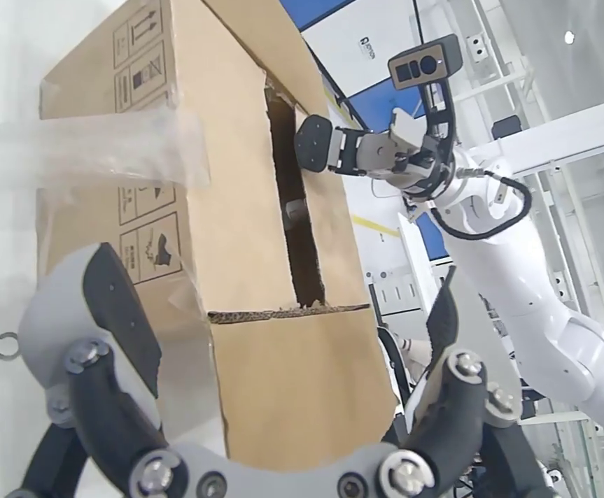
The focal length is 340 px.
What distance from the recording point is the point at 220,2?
0.823 ft

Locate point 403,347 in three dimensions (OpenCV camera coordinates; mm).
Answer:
(754, 738, 2518)

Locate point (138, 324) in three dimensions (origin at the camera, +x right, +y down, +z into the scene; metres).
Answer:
(-0.051, 0.024, 0.100)

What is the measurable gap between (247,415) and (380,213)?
466.4cm

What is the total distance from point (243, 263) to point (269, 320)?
40 mm

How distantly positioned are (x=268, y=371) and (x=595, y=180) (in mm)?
7311

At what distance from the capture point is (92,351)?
0.242 feet

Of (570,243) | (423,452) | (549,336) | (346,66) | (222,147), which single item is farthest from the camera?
(570,243)

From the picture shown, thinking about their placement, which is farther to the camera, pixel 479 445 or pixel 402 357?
pixel 402 357

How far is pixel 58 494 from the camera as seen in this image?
64 millimetres

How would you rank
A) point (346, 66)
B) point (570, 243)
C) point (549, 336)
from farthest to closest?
point (570, 243)
point (346, 66)
point (549, 336)

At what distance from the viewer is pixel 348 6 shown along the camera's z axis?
9.368 feet

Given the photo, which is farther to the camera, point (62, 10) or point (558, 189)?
point (558, 189)

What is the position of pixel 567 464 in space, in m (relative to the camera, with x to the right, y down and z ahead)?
(4.346, 3.532, 5.284)

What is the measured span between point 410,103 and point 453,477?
469.1 centimetres

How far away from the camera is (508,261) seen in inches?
16.04

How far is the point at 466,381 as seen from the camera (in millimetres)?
78

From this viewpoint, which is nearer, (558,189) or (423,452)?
(423,452)

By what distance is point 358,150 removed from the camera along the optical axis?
14.01 inches

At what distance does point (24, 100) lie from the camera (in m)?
0.258

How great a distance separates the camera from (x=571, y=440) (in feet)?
17.611

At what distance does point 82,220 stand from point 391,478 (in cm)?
23.8

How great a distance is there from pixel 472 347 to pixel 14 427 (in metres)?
0.276
